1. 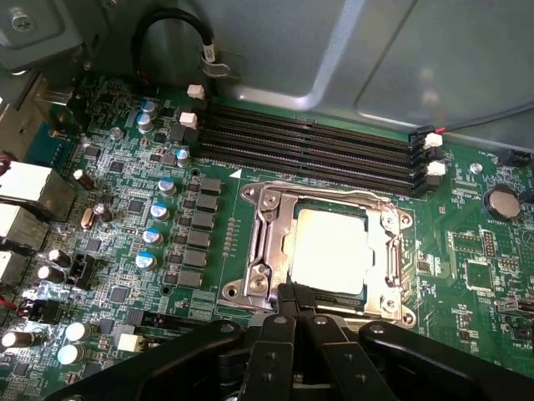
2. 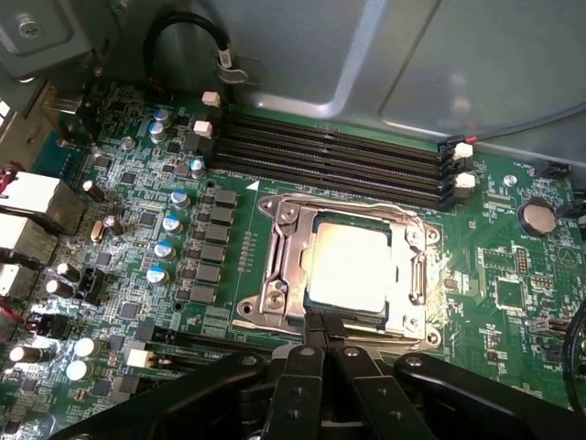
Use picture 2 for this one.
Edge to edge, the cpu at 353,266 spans 4.1 centimetres.
